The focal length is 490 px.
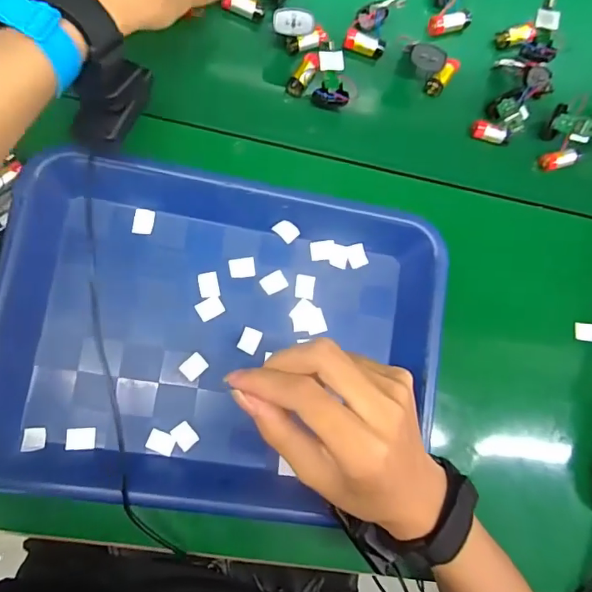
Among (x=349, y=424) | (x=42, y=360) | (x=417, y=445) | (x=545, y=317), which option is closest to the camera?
(x=349, y=424)

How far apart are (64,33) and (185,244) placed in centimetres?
16.7

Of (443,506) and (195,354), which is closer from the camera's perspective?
(443,506)

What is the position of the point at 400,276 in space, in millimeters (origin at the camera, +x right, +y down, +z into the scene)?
(90, -16, 424)

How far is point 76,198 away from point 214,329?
14.8cm

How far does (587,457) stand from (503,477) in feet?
0.274

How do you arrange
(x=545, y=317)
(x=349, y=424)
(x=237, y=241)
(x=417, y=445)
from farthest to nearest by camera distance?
(x=545, y=317) → (x=237, y=241) → (x=417, y=445) → (x=349, y=424)

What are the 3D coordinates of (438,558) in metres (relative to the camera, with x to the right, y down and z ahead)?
(0.083, 0.154, 0.281)

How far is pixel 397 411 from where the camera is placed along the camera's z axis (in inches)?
9.70

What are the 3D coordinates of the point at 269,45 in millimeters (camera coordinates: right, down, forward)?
(-25, -237, 468)

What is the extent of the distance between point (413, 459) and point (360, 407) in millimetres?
59

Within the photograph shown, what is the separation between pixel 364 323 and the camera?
0.421 m

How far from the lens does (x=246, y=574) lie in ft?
1.384

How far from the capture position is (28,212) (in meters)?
0.356

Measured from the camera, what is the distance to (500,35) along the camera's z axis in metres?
0.483

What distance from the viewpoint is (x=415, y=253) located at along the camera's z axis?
1.362 feet

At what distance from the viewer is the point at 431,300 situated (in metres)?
0.402

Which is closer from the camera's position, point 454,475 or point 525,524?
point 454,475

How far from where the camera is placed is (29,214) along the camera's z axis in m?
0.356

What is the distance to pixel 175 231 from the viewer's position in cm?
40.1

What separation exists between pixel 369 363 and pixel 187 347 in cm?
17.1

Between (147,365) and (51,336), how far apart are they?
75mm

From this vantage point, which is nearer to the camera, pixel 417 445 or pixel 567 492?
pixel 417 445
